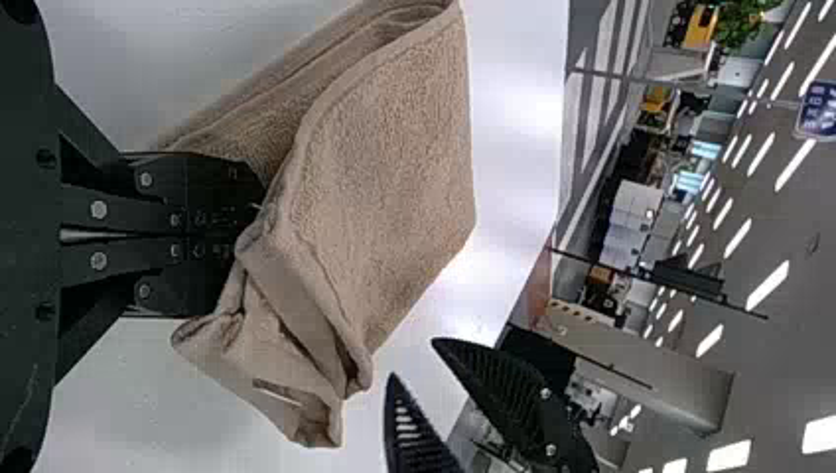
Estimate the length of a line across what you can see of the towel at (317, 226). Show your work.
True size ≈ 19.8 cm
Endpoints: (308, 39), (328, 446)
Size in the image = sqrt((328 - 308)^2 + (446 - 39)^2) = 407 px
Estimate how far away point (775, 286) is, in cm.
509.3
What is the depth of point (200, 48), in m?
0.161
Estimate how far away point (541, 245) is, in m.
0.834
